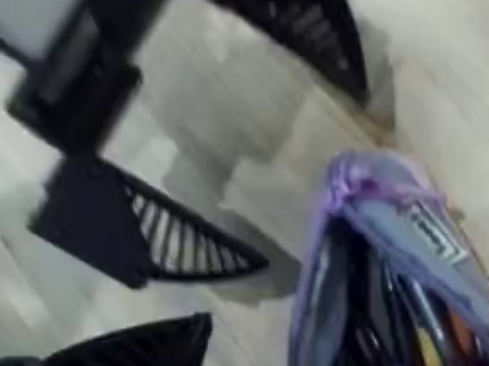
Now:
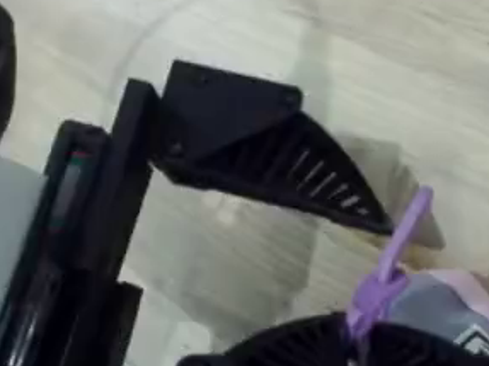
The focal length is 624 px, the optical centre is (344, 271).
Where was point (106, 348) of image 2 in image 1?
[108, 117]
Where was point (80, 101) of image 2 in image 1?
out of view
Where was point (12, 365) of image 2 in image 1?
[37, 94]
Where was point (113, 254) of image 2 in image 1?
[141, 34]
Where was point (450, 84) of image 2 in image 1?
out of view
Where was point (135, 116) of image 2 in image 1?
out of view
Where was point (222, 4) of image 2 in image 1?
out of view
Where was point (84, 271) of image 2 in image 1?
[117, 37]
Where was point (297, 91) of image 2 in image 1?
out of view
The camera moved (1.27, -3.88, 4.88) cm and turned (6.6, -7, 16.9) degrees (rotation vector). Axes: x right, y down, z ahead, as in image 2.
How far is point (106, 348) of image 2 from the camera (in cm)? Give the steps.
In image 1: (108, 117)
Lens distortion: small
With the camera's turn undone = (108, 117) rotated by (-6.6, 7, -16.9) degrees = (172, 255)
Disparity in y = 255 - 348 = -93 px
Pixels from centre = 255 - 271 = -16 px
Depth = (focal length × move down - pixels from centre × move ahead) / disparity = (624 × (-3.88) - (-16) × 4.88) / (-93) = (-2421.12 - (-78.08)) / (-93) = -2343.04 / (-93) = 25.2 cm
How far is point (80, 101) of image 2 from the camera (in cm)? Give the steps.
In image 1: out of view, so can't triangulate
Depth by eye ≈ 43.0 cm
